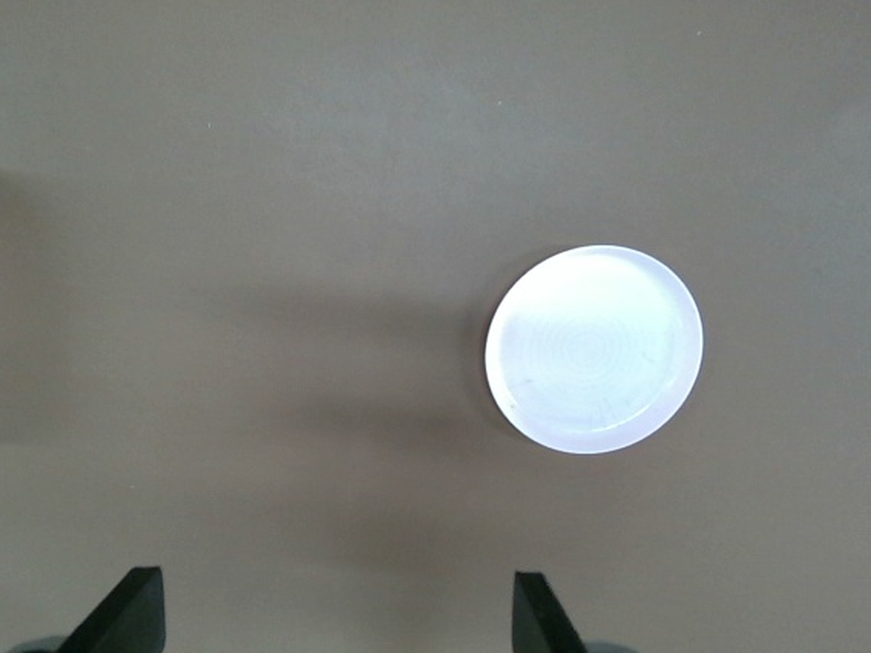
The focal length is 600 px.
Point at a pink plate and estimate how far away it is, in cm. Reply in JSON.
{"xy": [595, 348], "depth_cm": 52.3}
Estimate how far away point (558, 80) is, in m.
0.474
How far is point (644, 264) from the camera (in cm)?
49.7
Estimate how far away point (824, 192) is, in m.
0.486
